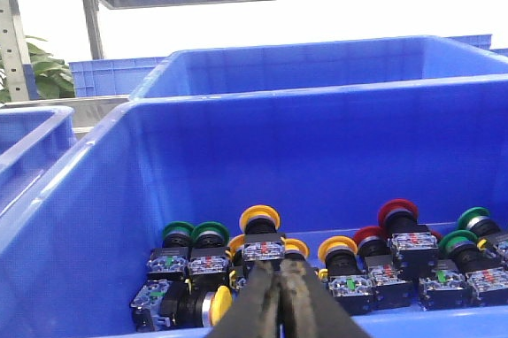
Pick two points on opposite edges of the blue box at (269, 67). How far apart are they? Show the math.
Physical span: about 42.7 cm
Endpoints: (149, 75), (492, 53)
Span in the image = sqrt((492 - 149)^2 + (75 - 53)^2) = 344 px
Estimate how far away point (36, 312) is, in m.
0.22
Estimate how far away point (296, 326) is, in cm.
8.8
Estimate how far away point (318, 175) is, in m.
0.45
